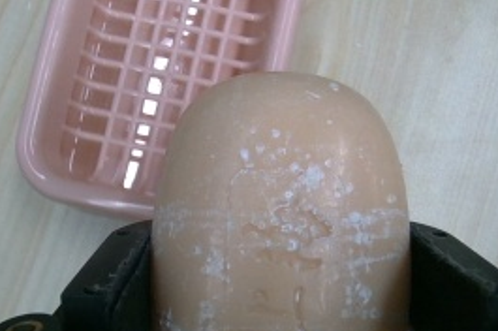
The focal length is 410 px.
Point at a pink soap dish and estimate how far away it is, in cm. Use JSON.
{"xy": [136, 51], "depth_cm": 15.9}
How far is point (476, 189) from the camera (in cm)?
16.7
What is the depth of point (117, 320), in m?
0.07
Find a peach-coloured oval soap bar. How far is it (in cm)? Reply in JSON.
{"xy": [280, 228], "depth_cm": 7.4}
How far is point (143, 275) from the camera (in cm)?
8.2
